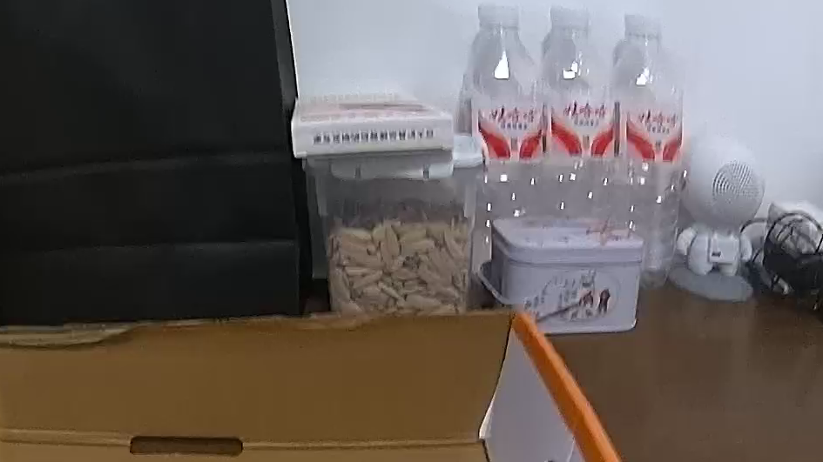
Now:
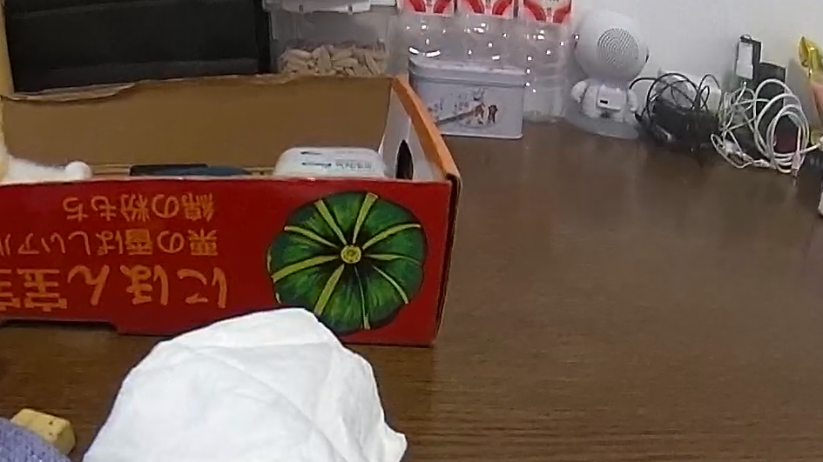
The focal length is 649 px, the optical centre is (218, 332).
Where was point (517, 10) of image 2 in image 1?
[619, 147]
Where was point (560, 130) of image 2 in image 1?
[663, 293]
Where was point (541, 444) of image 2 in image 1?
out of view
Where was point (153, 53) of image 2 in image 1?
[158, 233]
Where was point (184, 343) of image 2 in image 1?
out of view
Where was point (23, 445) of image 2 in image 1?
out of view
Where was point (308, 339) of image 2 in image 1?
out of view
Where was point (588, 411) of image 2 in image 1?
out of view
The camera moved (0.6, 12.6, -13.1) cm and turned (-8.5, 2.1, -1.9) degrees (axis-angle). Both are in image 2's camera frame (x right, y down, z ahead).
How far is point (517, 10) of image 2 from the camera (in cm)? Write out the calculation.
In image 1: (619, 147)
Lens distortion: too large to triangulate
Estimated depth ≈ 54.1 cm
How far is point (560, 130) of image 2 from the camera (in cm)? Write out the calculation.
In image 1: (663, 293)
Lens distortion: too large to triangulate
Estimated depth ≈ 56.3 cm
